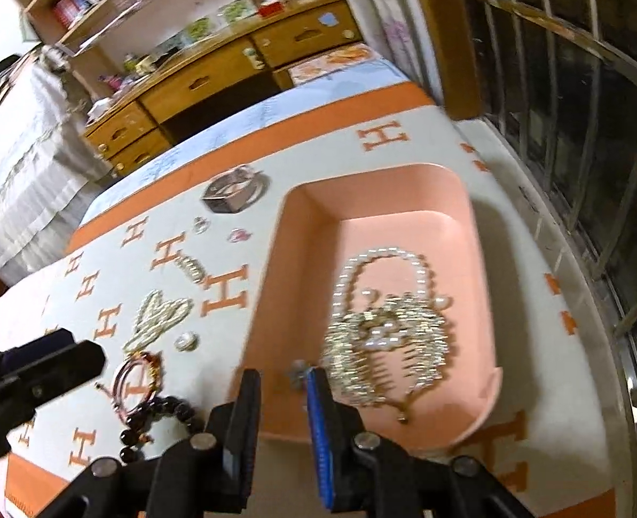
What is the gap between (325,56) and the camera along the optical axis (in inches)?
33.86

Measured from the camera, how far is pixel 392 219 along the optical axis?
24.9cm

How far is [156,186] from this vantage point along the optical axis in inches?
18.57

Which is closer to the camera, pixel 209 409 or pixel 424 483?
pixel 424 483

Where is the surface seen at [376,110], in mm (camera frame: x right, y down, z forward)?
(72, -179, 361)

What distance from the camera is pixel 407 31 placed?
2.786 ft

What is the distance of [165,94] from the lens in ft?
3.360

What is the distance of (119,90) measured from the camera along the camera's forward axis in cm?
119.6

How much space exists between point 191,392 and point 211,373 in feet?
0.075

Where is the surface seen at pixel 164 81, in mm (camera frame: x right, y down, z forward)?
(-542, -676, 983)

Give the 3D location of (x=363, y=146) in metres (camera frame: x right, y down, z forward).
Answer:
(0.048, -0.116, 0.323)

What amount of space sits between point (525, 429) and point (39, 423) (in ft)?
1.652

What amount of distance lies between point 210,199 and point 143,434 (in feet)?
0.787

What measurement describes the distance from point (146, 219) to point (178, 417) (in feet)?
1.033

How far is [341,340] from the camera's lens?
19.3cm

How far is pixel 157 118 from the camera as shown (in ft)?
3.602

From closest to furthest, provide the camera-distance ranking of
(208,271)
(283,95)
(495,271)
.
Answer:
(495,271)
(208,271)
(283,95)

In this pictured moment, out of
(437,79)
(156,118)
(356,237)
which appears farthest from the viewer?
(156,118)

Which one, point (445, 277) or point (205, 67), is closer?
point (445, 277)

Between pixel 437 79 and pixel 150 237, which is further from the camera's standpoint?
pixel 437 79

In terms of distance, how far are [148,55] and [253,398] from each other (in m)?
1.807

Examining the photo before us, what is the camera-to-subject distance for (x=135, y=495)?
51 millimetres

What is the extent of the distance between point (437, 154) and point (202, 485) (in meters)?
0.300
